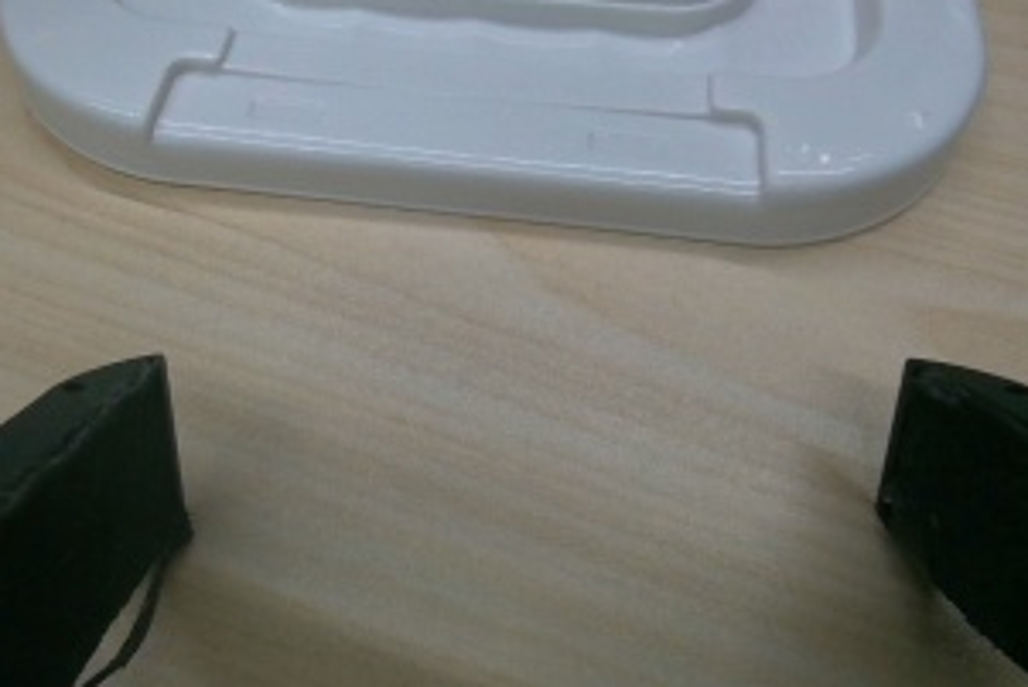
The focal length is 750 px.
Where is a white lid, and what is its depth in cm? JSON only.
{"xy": [493, 97], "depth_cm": 11.7}
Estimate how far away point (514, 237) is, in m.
0.118
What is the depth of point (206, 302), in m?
0.113
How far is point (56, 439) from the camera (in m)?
0.064
